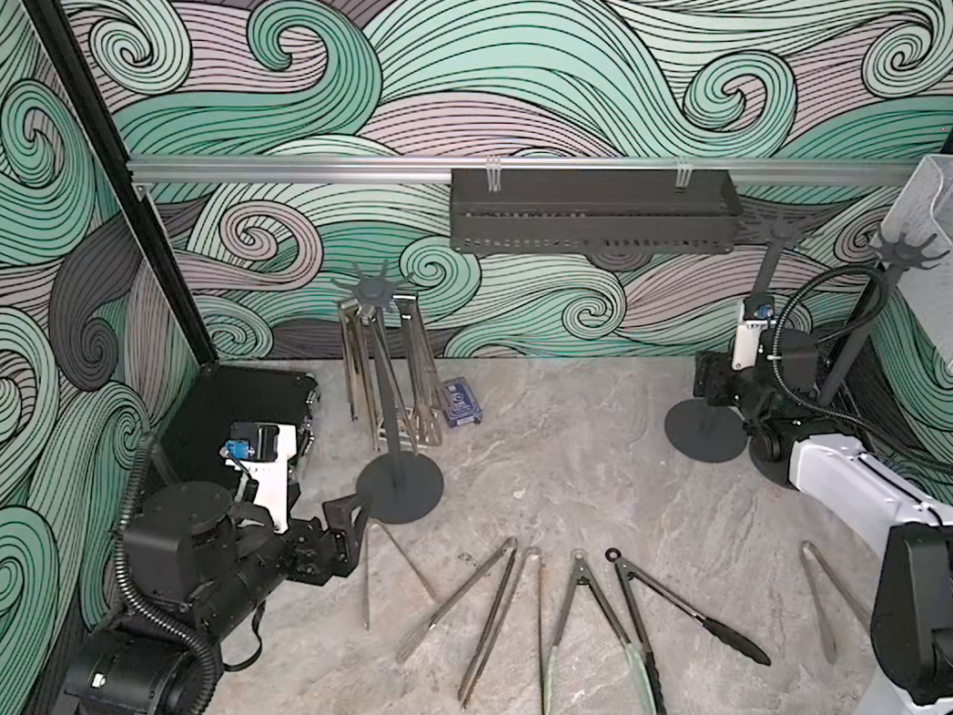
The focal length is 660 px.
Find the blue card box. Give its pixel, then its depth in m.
(461, 408), 1.144 m
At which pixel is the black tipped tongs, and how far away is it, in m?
(632, 577), 0.952 m
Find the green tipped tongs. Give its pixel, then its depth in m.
(581, 577), 0.949 m
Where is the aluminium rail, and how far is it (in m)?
(751, 168), 0.965 m
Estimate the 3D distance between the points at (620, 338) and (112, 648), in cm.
99.6
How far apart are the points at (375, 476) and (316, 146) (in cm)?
50.4
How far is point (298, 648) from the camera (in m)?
0.891
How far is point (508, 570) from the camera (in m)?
0.957
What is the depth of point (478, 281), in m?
1.164
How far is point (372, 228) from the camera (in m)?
1.079
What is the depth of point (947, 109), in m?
0.916
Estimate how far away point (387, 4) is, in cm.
82.7
